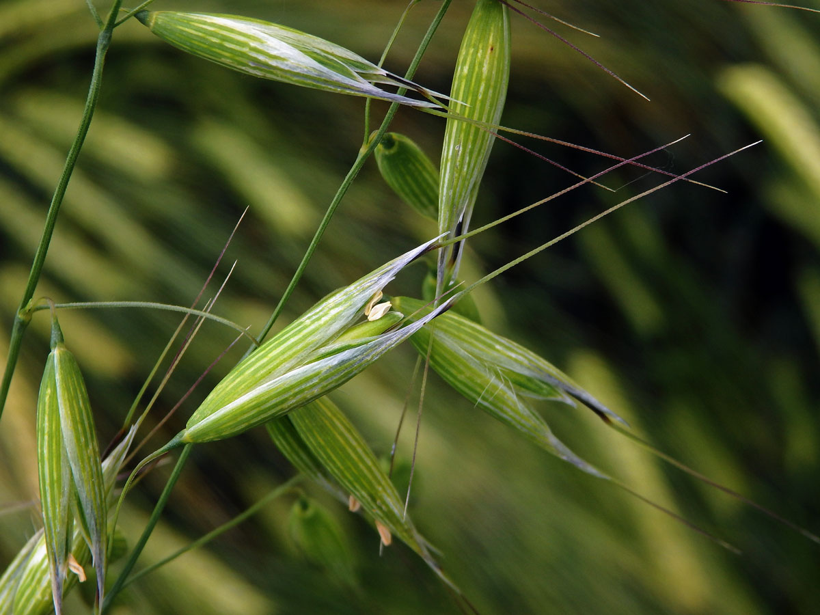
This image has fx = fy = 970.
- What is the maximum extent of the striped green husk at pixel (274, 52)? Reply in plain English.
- Around 2.4 centimeters, longest side.
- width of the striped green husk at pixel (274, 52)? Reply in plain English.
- Roughly 0.4 centimeters.
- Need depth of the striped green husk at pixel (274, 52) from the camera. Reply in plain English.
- Close to 7.5 centimeters.
